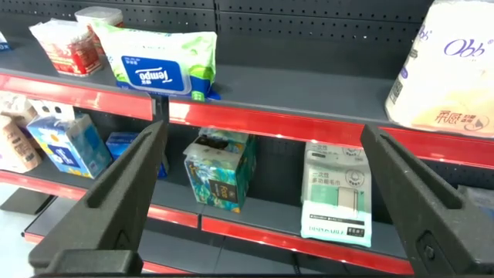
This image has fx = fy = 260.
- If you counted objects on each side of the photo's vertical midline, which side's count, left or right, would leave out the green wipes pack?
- right
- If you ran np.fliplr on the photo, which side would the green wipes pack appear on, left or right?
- right
